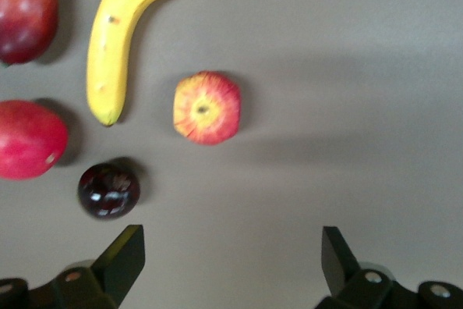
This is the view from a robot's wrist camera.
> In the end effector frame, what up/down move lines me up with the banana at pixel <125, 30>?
Jog 14.3 cm up.
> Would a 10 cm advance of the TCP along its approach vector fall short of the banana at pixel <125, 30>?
Yes.
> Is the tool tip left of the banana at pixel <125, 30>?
No.
